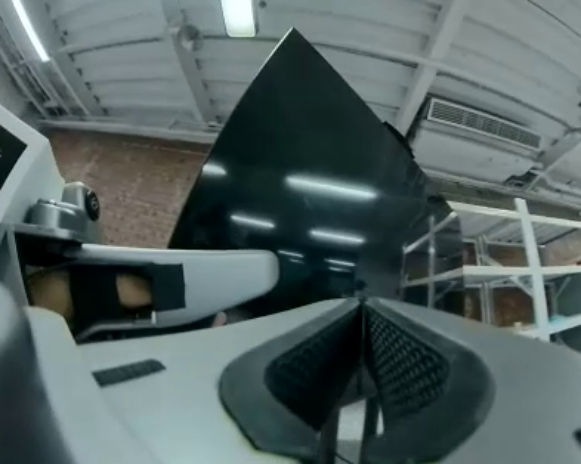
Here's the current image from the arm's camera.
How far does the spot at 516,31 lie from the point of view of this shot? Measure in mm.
593 millimeters
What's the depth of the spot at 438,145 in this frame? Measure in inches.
60.6 inches
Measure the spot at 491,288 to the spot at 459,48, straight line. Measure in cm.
205.4 centimeters
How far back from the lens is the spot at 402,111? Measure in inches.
59.7 inches
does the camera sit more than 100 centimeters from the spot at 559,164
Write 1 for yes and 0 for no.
1
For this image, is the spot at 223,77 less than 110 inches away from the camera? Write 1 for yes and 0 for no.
1
